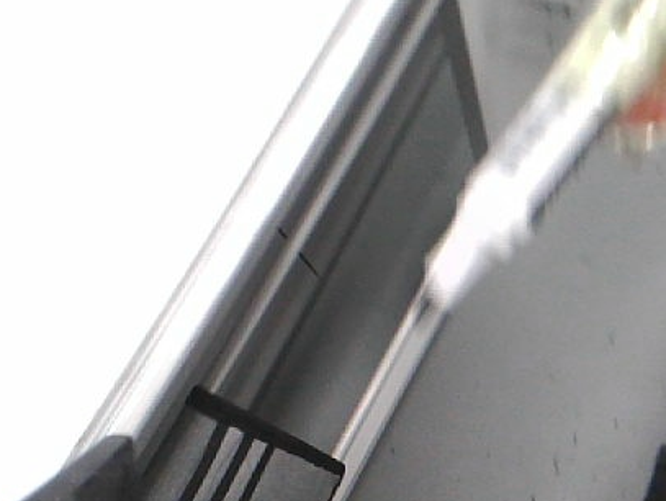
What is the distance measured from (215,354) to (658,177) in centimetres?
93.6

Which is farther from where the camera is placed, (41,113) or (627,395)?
(627,395)

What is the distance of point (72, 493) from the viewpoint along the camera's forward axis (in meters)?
0.09

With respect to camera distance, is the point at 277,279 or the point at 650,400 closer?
the point at 277,279

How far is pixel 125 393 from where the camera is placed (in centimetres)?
32.7

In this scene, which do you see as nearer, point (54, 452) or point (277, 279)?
point (54, 452)

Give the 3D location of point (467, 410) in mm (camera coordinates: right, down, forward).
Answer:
(189, 225, 1123)

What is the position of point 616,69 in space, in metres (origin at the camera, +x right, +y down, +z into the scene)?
(0.050, -0.032, 0.140)

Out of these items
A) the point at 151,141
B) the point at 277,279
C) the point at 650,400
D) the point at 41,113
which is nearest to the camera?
the point at 41,113

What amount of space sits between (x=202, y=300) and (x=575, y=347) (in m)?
0.88

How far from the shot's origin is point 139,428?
1.081 ft

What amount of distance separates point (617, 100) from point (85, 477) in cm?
10.4

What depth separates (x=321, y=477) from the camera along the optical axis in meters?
0.64

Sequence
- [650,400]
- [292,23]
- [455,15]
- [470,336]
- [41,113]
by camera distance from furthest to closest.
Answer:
[470,336]
[650,400]
[455,15]
[292,23]
[41,113]

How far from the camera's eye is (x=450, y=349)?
3.809ft

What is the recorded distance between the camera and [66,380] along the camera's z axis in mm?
314

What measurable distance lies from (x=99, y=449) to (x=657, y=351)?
1.10 m

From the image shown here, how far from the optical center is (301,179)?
1.206 ft

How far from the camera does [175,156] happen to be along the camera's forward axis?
0.33 meters

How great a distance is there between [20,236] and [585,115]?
8.77 inches

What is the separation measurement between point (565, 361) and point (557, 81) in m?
1.03

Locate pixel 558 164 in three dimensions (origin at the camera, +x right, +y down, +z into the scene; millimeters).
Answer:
(41, -16, 145)

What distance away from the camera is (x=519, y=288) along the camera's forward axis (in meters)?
1.17
